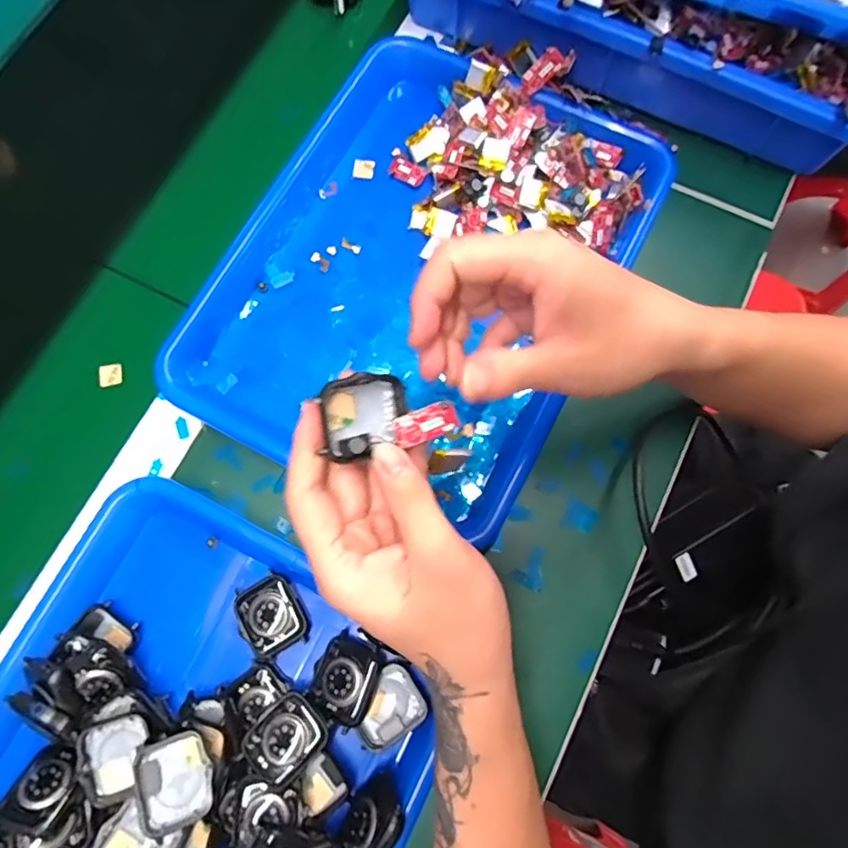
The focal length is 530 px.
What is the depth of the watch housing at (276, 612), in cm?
32.6
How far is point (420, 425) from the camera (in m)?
0.252
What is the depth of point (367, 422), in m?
0.241
